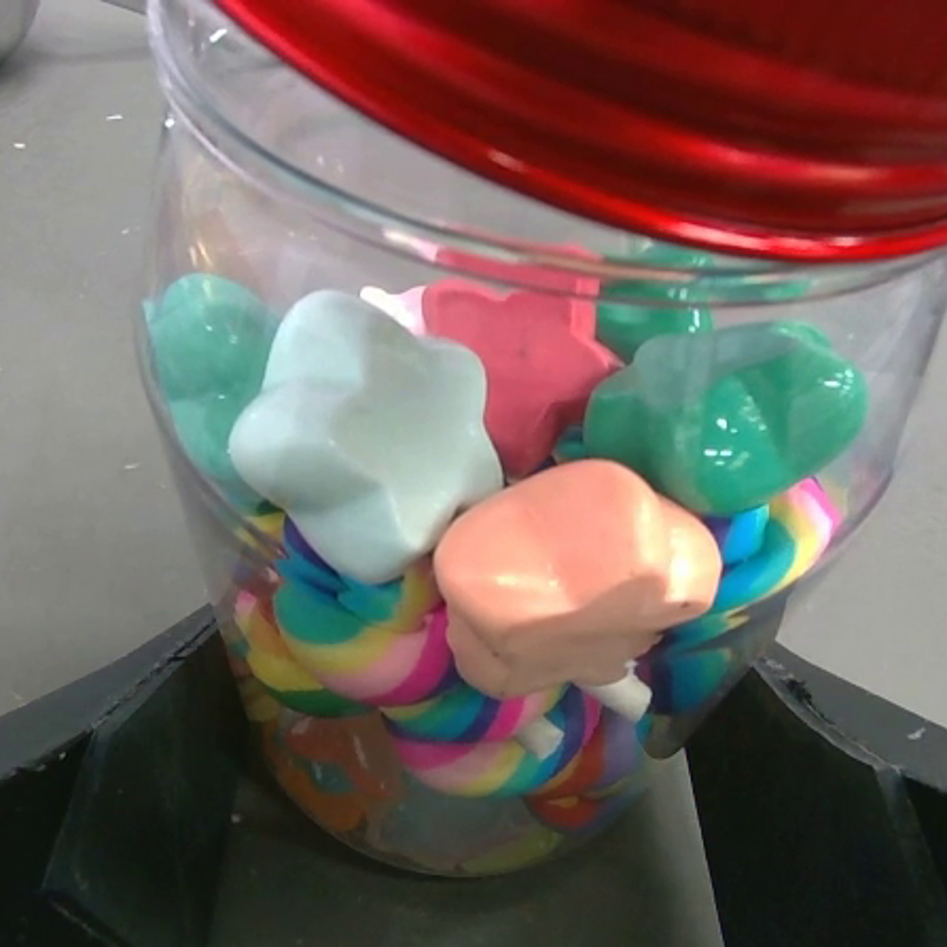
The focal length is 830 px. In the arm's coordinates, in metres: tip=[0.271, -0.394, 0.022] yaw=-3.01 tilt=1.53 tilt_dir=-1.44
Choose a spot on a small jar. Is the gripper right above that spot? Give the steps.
Small jar: at (520, 460)
Spot straight below the gripper: (459, 643)
Offset right in the picture ≈ 0.000 m
Offset up in the picture ≈ -0.031 m (as if seen from straight overhead; perspective puts the point's pixel above the landing spot)
Picture right, in the arm's axes = (cos(yaw), sin(yaw)) = (cos(-3.01), sin(-3.01)) = (-0.991, -0.131)
Picture up, in the arm's axes = (-sin(yaw), cos(yaw)) = (0.131, -0.991)
Move = offset right × picture right + offset up × picture up = 0.000 × (-0.991, -0.131) + (-0.031) × (0.131, -0.991) = (-0.004, 0.031) m
Goal = tip + move = (0.271, -0.394) + (-0.004, 0.031) = (0.267, -0.363) m
Distance to move = √((-0.004)² + 0.031²) = 0.031 m
Lined up (within 0.02 m)? 0.031 ≥ 0.02, so no
